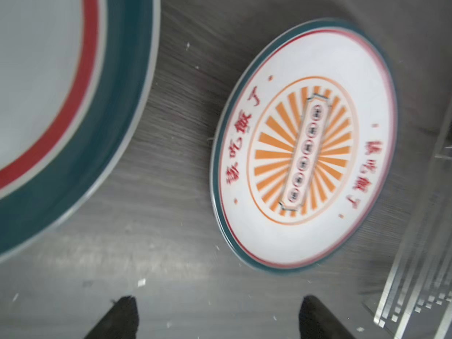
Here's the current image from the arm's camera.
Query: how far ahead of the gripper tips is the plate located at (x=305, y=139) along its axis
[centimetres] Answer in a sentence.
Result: The along-axis distance from the fingertips to the plate located at (x=305, y=139) works out to 11.4 centimetres.
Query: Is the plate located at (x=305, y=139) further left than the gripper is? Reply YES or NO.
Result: NO
